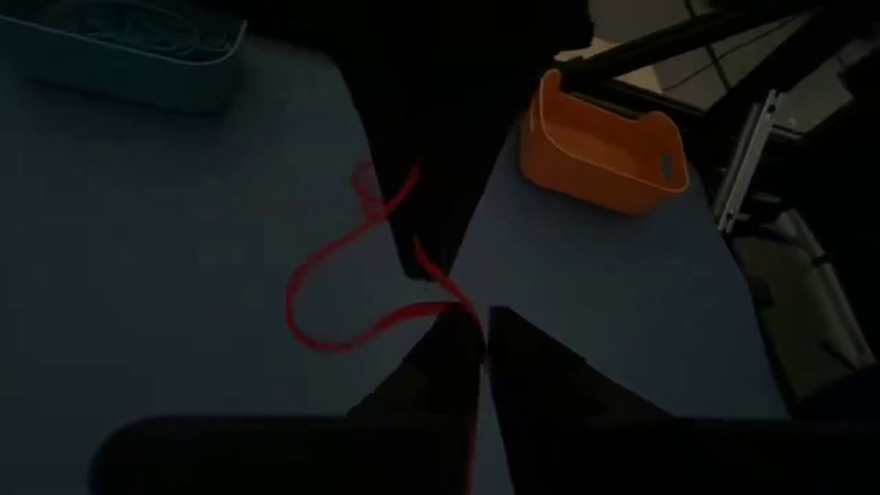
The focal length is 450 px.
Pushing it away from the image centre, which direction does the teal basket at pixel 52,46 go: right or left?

left

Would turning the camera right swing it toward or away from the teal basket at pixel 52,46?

away from

